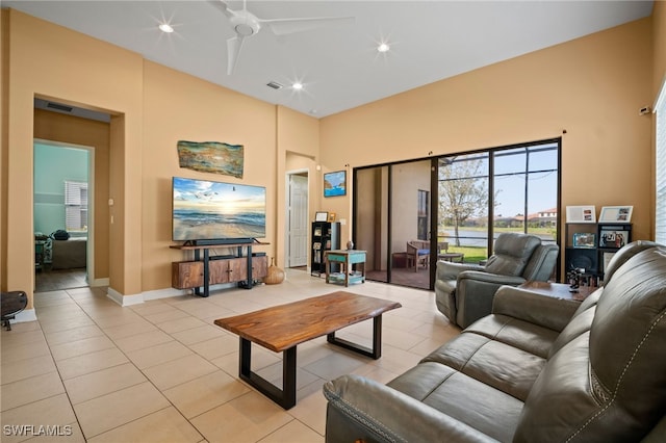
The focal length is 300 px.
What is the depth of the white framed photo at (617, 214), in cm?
346.5
